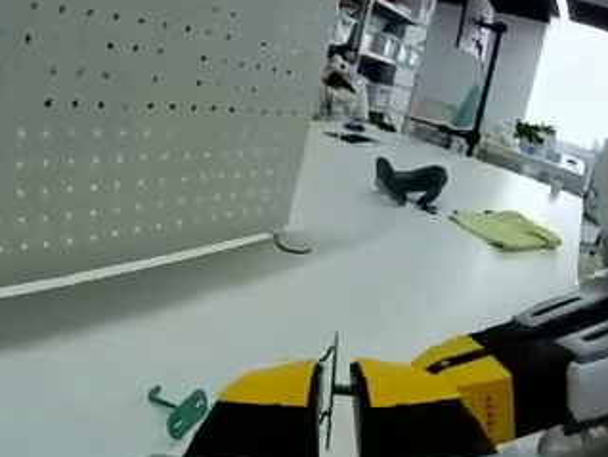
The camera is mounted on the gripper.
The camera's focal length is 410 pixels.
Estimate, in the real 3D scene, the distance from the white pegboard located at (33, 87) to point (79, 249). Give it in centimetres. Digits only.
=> 16.4
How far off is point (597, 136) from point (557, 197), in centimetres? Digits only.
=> 407.1
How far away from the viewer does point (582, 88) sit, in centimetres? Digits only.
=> 414.0
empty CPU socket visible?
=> no
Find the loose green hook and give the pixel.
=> (176, 412)
